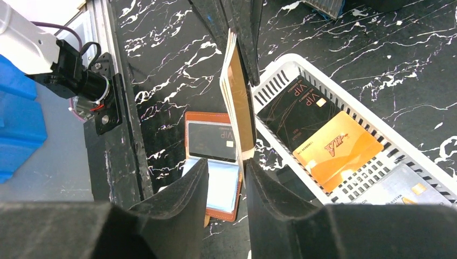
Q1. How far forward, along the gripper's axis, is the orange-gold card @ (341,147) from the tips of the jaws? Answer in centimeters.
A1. ~8.9 cm

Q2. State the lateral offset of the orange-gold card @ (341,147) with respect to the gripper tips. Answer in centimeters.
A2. 14.4 cm to the right

